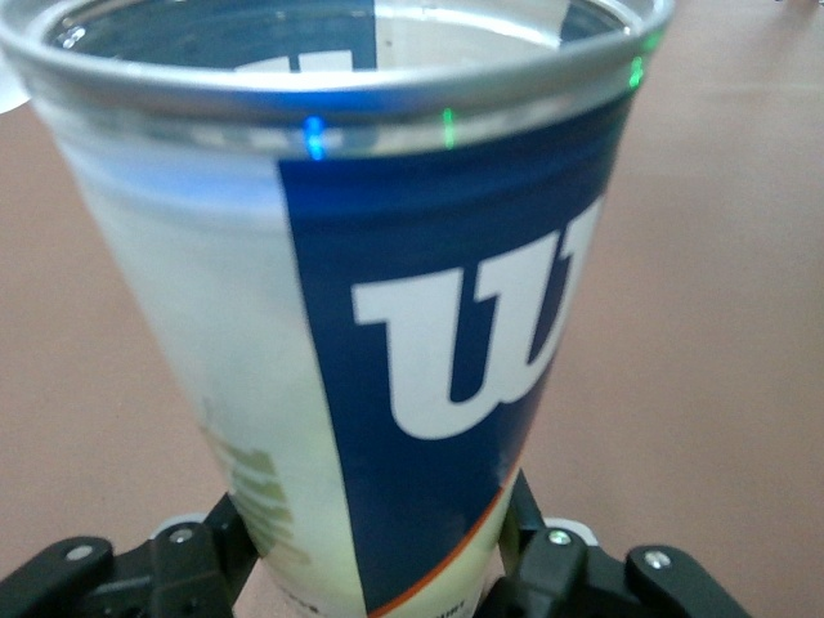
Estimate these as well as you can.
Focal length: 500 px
Q: In the image, to point at the can near <344, 193>, up or down for the end effector?
A: up
